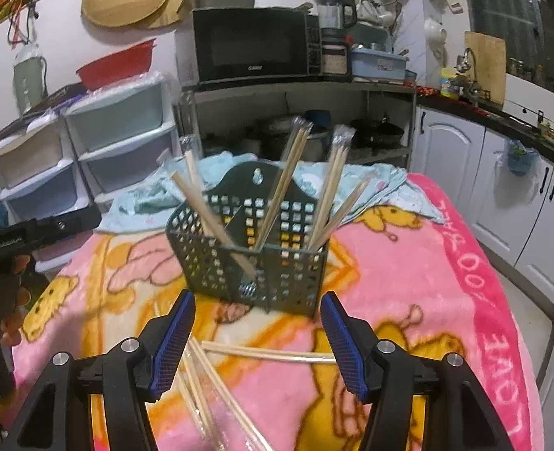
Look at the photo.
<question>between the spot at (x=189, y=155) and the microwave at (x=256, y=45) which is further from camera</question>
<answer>the microwave at (x=256, y=45)</answer>
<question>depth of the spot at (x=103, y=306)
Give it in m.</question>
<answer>0.298 m</answer>
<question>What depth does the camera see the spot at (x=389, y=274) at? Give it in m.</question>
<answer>0.337 m</answer>
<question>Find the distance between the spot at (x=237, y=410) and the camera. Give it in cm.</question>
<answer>19.2 cm</answer>
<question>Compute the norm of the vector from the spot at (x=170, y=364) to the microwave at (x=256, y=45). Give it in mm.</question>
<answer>853 mm</answer>
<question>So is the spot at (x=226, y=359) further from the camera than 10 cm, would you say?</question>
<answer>yep</answer>
